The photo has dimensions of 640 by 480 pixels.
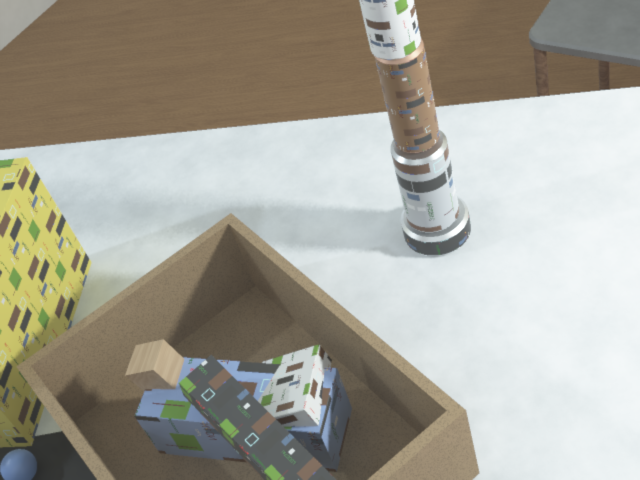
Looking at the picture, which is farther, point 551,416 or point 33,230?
point 33,230

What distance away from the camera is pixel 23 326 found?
112.4cm

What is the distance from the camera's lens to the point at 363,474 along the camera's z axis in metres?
0.993

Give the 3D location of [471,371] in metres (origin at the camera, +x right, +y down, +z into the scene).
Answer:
(0.168, 0.146, 1.052)

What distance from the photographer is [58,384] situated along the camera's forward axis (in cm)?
108.2

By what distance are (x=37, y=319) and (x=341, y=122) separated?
20.43 inches

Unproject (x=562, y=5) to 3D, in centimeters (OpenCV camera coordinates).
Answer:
(55.2, -53.3, 215.8)

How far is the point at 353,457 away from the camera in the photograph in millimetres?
1010

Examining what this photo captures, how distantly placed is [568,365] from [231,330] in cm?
40.4

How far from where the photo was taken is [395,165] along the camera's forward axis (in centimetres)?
109.7

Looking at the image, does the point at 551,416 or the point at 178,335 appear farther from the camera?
the point at 178,335

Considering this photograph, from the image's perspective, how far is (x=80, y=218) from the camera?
1380mm

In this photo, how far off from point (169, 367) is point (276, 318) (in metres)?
0.183

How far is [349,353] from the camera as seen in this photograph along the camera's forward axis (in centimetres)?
104.1

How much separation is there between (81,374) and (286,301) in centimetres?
25.2

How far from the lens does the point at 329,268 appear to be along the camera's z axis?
1204 mm

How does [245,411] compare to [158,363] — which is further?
[158,363]
